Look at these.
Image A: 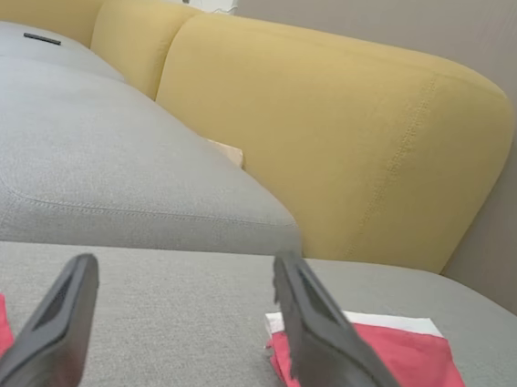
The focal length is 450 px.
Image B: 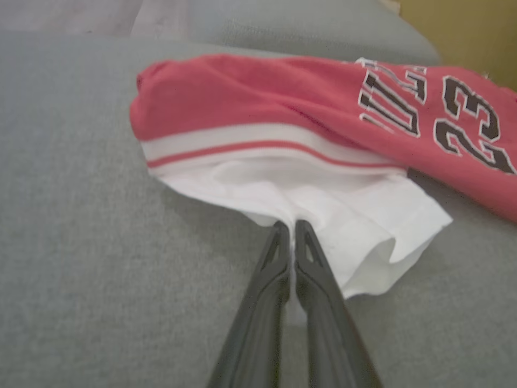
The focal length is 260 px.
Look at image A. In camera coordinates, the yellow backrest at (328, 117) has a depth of 36.3 in.
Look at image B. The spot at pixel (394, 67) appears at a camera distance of 7.9 in.
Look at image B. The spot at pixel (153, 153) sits 5.3 in from the camera.
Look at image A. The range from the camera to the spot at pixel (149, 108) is 49.4 in.
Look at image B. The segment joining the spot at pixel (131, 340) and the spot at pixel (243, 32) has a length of 20.1 in.
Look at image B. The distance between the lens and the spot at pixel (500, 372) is 4.0 in.
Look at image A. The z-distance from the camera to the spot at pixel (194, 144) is 40.8 in.
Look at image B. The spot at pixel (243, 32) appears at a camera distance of 18.9 in.
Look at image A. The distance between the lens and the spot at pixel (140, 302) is 13.8 in.
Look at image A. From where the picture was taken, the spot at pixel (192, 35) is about 59.6 in away.
